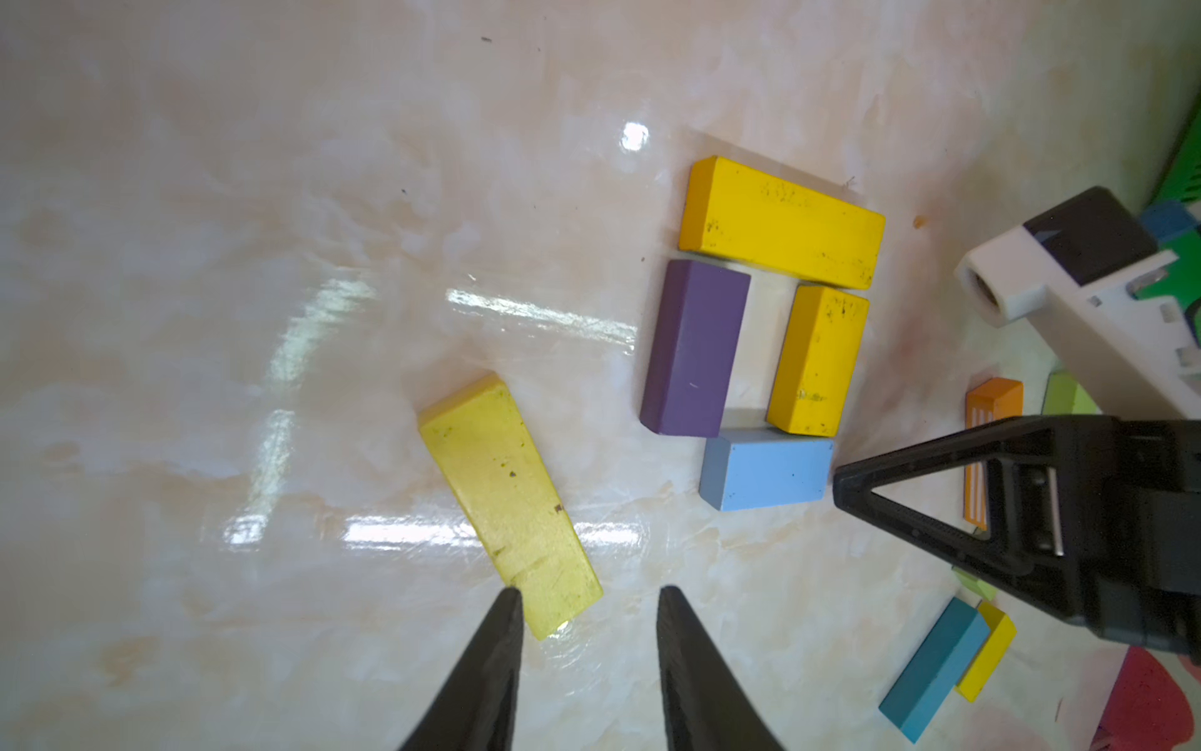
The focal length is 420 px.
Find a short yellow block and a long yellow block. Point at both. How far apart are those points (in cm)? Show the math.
Short yellow block: at (827, 319), depth ≈ 17.5 cm
Long yellow block: at (477, 439), depth ≈ 13.0 cm
Offset in the image plane ≈ 14.0 cm
Depth offset = 17.5 - 13.0 = 4.5 cm
Distance = √(offset in the image plane² + depth offset²) = √(14.0² + 4.5²) = 14.7 cm
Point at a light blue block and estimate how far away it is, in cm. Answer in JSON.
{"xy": [765, 467], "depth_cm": 17.6}
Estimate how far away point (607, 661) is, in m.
0.184
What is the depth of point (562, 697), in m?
0.179
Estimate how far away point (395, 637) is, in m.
0.147
